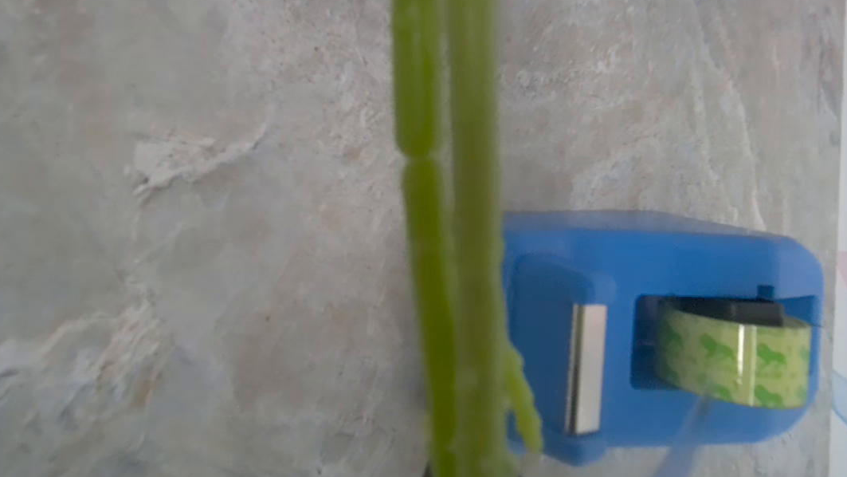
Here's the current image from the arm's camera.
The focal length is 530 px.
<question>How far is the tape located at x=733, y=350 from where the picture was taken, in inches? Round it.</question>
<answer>Its depth is about 5 inches.</answer>
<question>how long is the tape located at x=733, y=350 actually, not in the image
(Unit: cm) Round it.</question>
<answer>Roughly 4 centimeters.</answer>
